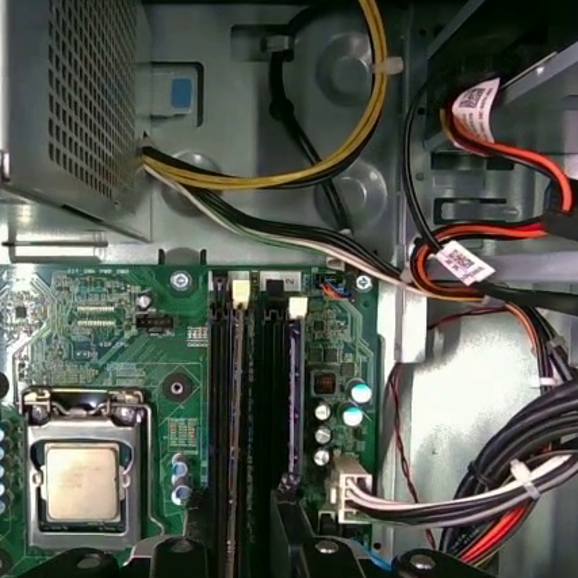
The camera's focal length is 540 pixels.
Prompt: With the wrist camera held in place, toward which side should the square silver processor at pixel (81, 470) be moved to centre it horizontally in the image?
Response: Right

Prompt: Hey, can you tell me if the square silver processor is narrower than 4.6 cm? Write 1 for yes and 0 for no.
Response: 1

